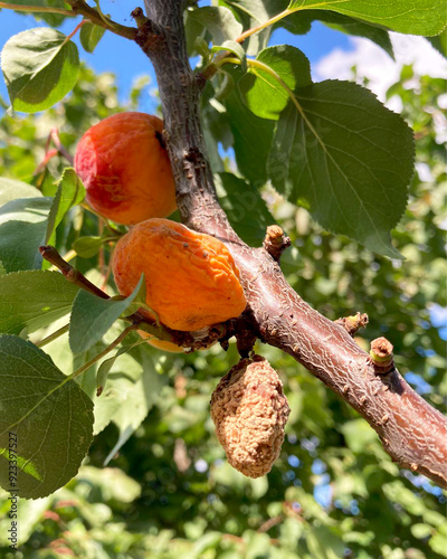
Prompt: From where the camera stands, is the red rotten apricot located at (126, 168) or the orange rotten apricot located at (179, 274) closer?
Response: orange rotten apricot

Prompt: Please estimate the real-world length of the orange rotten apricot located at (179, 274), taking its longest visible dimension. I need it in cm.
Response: 4.4

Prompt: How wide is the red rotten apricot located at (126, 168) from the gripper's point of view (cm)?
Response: 4.1

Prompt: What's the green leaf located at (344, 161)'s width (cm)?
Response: 5.5

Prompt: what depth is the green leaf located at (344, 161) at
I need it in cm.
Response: 35.5

